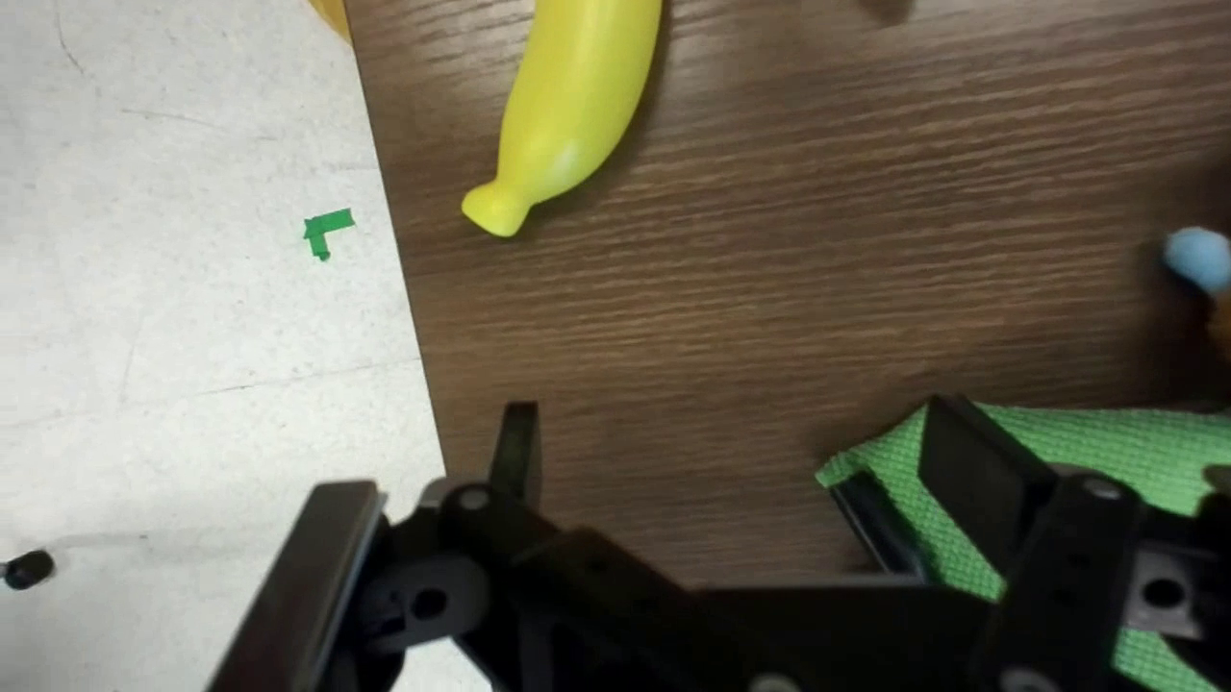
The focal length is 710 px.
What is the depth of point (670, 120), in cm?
19.2
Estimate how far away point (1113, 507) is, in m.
0.116
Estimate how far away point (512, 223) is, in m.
0.194
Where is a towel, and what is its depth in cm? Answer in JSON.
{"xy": [1134, 447], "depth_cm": 16.6}
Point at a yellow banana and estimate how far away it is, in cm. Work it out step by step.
Location: (578, 96)
Edges: (510, 92), (623, 134)
Apparent size = √((623 − 510)² + (134 − 92)²) = 121 px
Real size ≈ 3.2 cm
Distance = focal length × real size ÷ apparent size = 710 × 3.2 ÷ 121 = 18.8 cm
